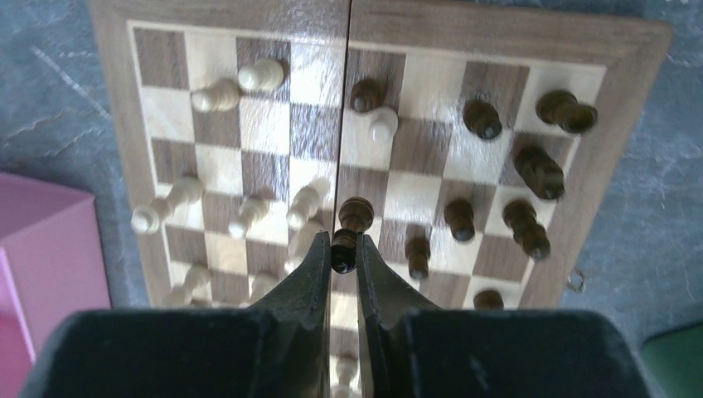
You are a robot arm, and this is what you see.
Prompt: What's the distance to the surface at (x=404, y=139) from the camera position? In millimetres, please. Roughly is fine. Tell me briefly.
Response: It's 192 millimetres away.

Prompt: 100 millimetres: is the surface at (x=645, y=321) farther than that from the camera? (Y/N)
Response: Y.

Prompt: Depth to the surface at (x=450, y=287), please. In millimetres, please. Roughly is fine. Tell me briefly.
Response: The camera is 227 millimetres from the surface at (x=450, y=287).

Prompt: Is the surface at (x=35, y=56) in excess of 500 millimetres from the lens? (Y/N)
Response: N.

